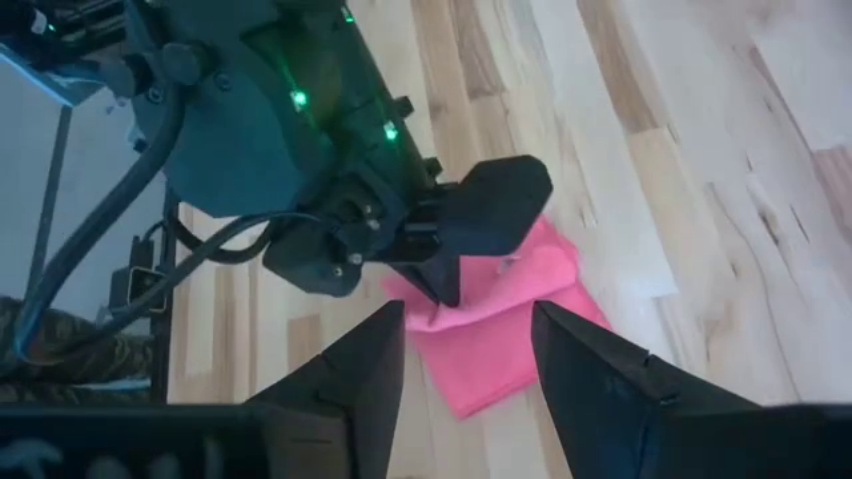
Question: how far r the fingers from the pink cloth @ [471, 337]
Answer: 0.273 meters

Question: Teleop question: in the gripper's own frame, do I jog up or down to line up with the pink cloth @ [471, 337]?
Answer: down

